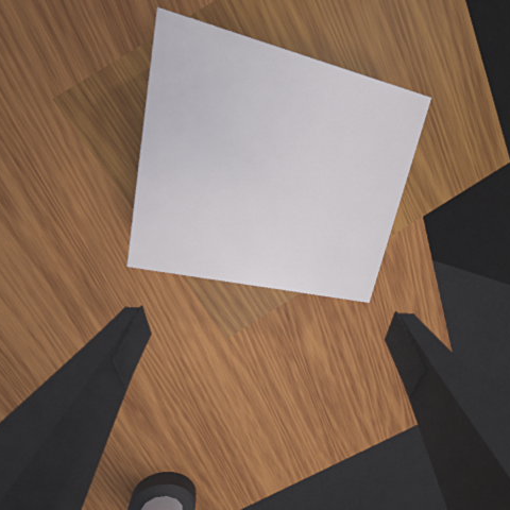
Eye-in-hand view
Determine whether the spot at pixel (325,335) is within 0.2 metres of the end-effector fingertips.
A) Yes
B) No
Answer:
B
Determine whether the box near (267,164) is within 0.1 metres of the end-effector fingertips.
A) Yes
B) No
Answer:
B
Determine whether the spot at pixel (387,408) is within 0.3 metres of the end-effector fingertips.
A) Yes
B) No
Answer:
B
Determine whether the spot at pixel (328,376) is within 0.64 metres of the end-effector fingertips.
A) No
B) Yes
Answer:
B
